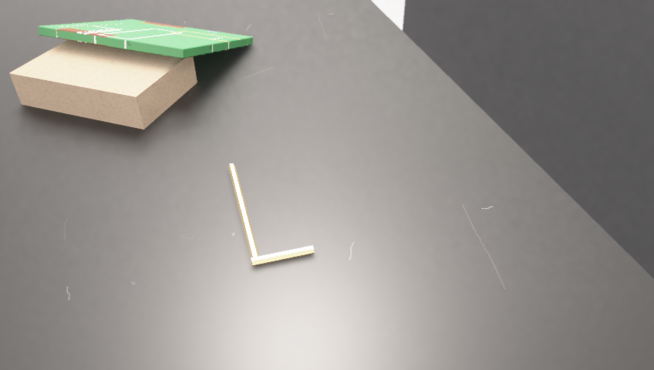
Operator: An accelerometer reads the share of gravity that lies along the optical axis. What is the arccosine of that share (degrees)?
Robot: 52
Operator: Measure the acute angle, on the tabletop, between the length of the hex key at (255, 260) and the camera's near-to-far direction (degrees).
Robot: 16
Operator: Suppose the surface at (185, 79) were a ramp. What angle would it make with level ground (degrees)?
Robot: 90
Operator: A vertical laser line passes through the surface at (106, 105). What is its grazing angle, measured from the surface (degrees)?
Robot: 0
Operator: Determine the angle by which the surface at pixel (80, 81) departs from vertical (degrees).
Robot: 90
